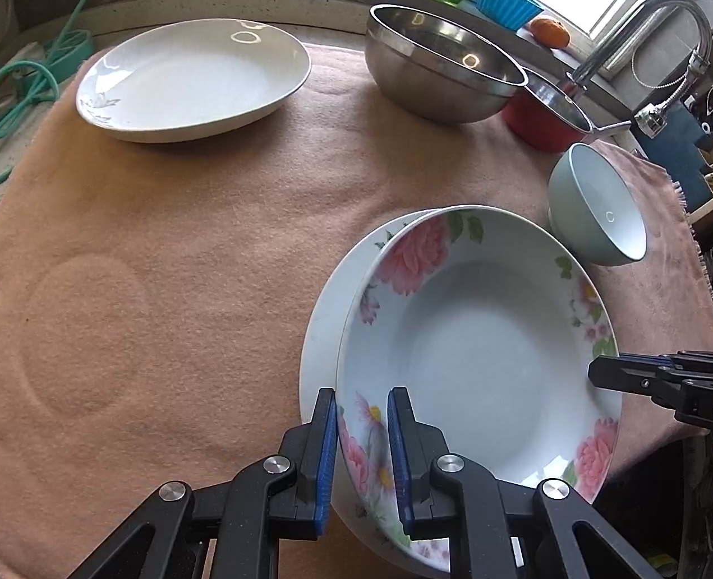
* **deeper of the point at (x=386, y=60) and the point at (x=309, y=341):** the point at (x=386, y=60)
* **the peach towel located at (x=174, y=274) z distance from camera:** 161 mm
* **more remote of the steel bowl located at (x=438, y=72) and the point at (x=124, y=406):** the steel bowl located at (x=438, y=72)
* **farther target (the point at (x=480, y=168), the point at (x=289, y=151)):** the point at (x=480, y=168)
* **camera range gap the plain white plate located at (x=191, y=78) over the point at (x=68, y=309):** 86 mm
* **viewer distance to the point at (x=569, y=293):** 178 mm
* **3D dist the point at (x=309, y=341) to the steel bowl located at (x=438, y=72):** 198 mm
